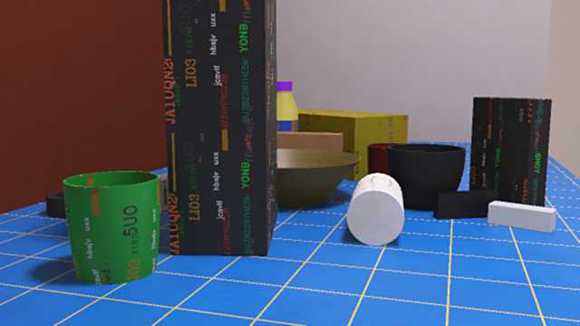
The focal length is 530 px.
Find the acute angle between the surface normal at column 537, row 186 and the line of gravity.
Around 90 deg.
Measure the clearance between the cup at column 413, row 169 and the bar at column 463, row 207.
Around 1.0 centimetres.
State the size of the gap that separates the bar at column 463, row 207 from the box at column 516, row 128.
Around 1.7 centimetres.
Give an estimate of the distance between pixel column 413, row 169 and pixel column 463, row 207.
Around 5.9 centimetres.
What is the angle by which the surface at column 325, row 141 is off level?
Around 90 deg.
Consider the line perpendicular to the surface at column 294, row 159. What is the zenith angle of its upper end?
Around 52 deg.
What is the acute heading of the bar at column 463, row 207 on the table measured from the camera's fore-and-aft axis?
Around 82 deg.
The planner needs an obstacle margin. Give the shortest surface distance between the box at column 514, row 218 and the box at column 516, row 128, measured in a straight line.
Around 2.0 centimetres.
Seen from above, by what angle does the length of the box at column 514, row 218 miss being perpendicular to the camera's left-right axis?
Around 52 deg.
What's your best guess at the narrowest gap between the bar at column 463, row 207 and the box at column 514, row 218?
Around 1.0 centimetres.
